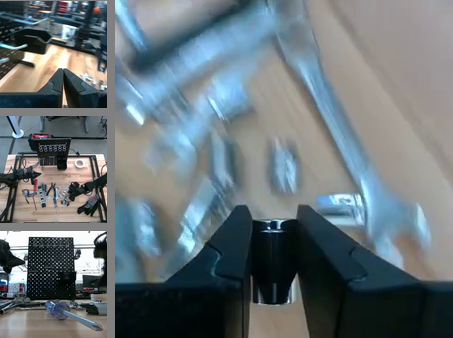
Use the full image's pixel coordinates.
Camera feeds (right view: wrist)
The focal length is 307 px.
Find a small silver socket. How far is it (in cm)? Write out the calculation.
Pixel: (270, 254)
Endpoints: (273, 220), (275, 304)
Size in the image = √((275 - 273)² + (304 - 220)²) = 84 px
Physical size ≈ 2.6 cm
Depth = focal length · physical size / size in the image = 307 · 2.6 / 84 = 9.5 cm
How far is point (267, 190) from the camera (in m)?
0.166
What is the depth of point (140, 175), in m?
0.181
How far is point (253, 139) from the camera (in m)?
0.175
